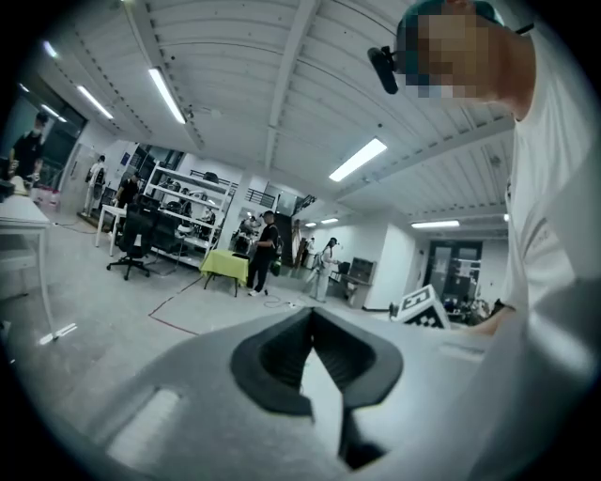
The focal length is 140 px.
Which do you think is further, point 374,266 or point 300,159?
point 374,266

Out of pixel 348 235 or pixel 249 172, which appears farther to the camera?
pixel 348 235

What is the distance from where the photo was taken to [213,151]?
302.6cm

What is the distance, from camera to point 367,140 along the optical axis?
72.98 inches

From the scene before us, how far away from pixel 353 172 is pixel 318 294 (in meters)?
3.00

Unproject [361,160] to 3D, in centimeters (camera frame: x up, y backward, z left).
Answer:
(114.5, -180.6, -80.3)

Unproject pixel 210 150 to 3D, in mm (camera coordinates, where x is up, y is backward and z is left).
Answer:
(2373, -2997, 2515)

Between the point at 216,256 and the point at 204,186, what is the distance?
2017 millimetres

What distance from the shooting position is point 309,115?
5.551 feet

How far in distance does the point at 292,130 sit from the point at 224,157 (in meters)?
2.19

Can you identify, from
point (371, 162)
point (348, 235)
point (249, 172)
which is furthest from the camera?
point (348, 235)

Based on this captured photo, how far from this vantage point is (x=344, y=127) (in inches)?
69.19

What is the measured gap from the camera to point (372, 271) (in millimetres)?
3671

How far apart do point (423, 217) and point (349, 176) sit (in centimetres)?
249.0

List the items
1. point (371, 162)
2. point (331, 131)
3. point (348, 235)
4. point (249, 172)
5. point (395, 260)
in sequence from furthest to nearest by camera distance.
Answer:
1. point (348, 235)
2. point (395, 260)
3. point (249, 172)
4. point (371, 162)
5. point (331, 131)

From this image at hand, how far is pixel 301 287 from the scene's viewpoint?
3832 mm

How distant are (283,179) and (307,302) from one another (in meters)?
3.22

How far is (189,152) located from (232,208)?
2.29 metres

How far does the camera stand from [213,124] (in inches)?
82.55

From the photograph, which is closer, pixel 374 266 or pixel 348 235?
pixel 374 266

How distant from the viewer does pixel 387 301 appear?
12.307ft

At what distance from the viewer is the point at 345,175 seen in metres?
2.29

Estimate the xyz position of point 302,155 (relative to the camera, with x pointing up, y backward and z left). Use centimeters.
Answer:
(177.4, -272.3, 5.0)
